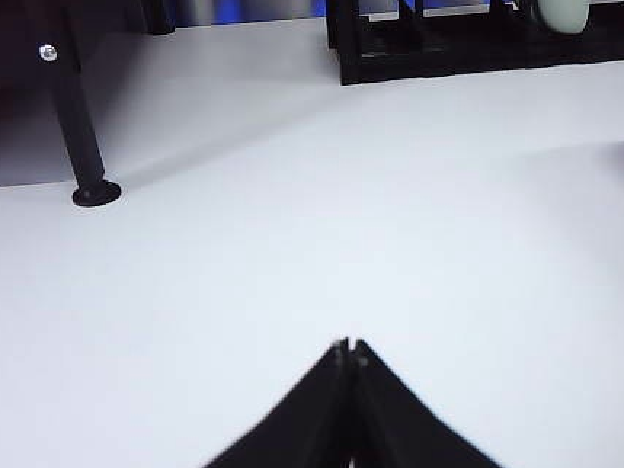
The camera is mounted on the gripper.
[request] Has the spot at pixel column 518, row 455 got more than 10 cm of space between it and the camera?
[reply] yes
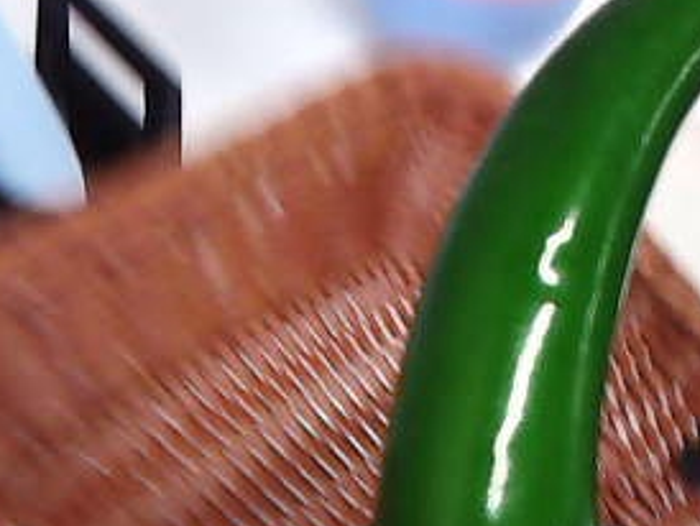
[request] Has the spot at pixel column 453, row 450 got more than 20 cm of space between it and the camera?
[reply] no
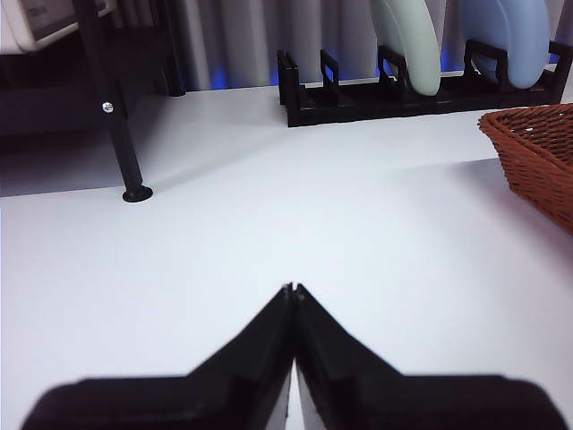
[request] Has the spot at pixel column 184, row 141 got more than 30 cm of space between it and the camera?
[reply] yes
